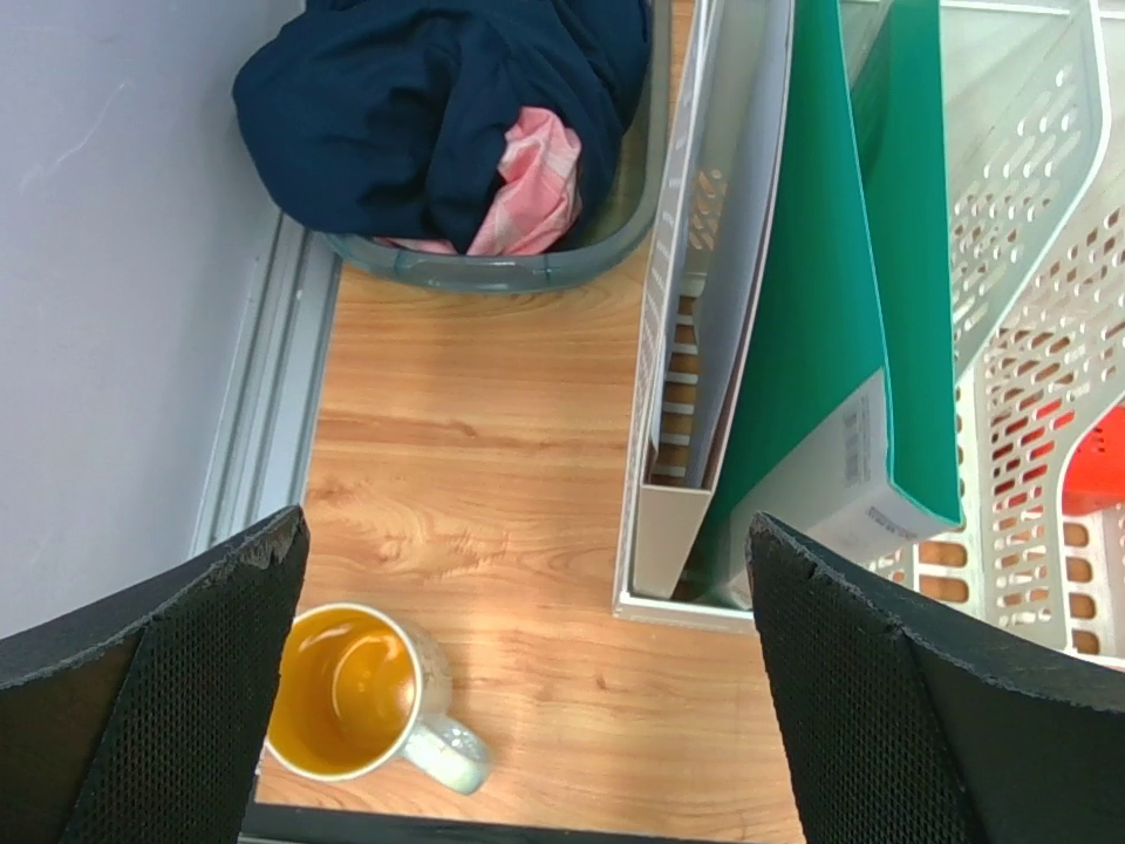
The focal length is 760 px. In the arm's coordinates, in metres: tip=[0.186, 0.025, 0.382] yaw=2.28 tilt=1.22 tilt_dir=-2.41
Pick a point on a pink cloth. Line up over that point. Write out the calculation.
Pink cloth: at (536, 206)
Spot straight below the gripper: (557, 649)
Offset right in the image ≈ -0.012 m
Offset up in the image ≈ 0.287 m
Image right, in the arm's axes = (cos(yaw), sin(yaw)) = (cos(2.28), sin(2.28)) = (-0.651, 0.759)
Image up, in the arm's axes = (-sin(yaw), cos(yaw)) = (-0.759, -0.651)
Move = offset right · image right + offset up · image up = -0.012 · (-0.651, 0.759) + 0.287 · (-0.759, -0.651) = (-0.210, -0.196) m
New position = tip + move = (0.186, 0.025) + (-0.210, -0.196) = (-0.024, -0.171) m
Distance to move = √((-0.210)² + (-0.196)²) = 0.287 m
Already lined up (within 0.02 m)? 0.287 ≥ 0.02, so no
